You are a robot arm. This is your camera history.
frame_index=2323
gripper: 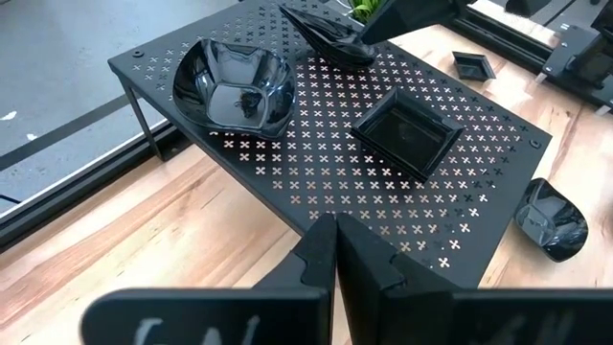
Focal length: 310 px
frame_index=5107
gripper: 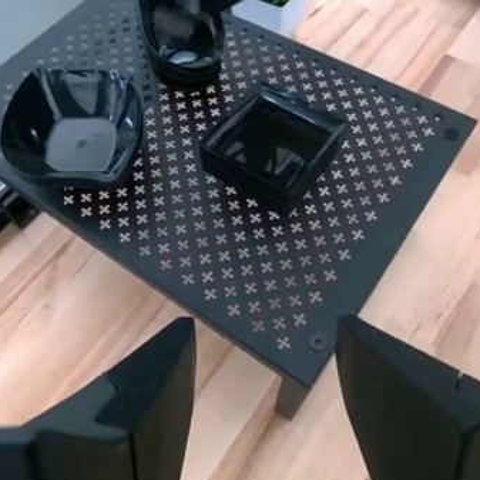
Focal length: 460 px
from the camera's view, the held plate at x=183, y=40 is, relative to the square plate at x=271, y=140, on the left.
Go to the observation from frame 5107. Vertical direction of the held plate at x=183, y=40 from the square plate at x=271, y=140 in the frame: up
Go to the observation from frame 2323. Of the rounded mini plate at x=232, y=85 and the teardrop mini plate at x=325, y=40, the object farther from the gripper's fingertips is the teardrop mini plate.
